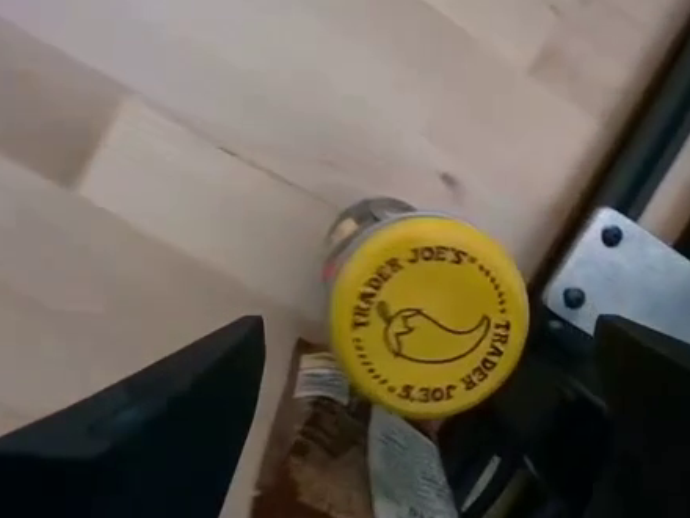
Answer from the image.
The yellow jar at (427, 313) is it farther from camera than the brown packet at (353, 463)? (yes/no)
no
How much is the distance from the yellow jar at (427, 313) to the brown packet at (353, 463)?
approx. 61 millimeters
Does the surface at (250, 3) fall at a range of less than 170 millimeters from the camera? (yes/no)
no
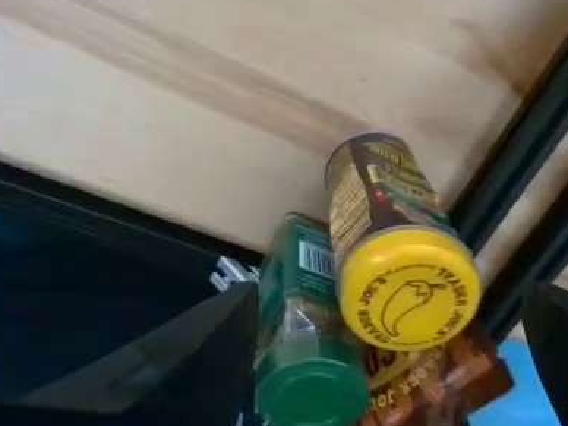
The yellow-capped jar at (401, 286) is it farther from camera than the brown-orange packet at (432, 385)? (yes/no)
no
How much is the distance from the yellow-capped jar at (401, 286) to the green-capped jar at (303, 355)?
approx. 46 millimeters
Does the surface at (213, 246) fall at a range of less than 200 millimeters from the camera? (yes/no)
no
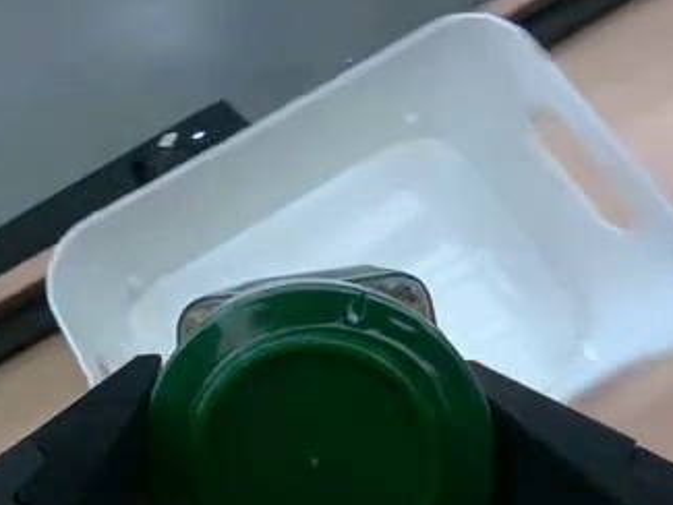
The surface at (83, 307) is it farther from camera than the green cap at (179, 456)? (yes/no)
yes
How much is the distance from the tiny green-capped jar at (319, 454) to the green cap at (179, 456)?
approx. 18 millimeters
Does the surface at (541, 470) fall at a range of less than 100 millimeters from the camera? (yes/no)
yes
